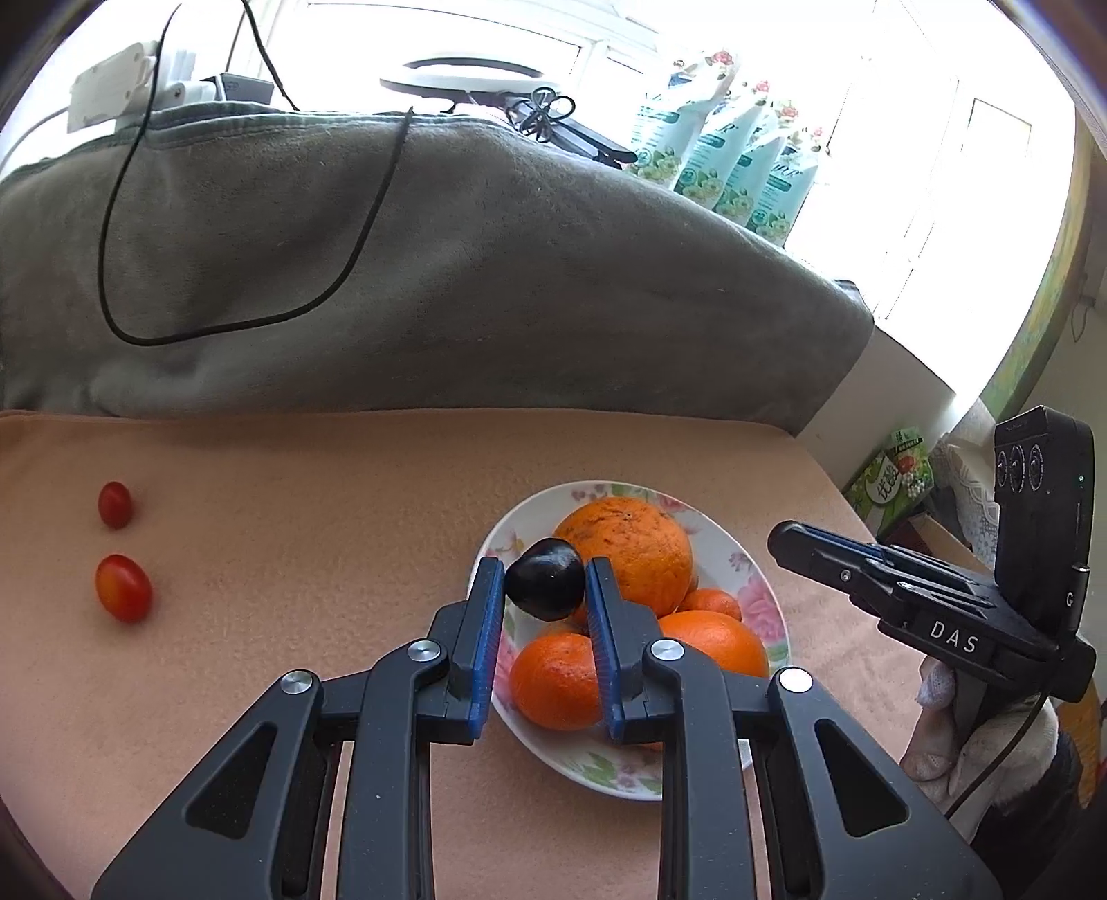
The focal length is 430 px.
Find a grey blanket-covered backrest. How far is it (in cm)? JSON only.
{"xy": [416, 277], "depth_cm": 20.0}
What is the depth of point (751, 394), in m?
0.389
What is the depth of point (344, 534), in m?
0.207
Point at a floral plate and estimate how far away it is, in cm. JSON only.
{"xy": [627, 769], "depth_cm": 13.9}
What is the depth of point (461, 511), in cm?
24.4
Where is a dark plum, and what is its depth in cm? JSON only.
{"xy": [545, 580], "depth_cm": 11.3}
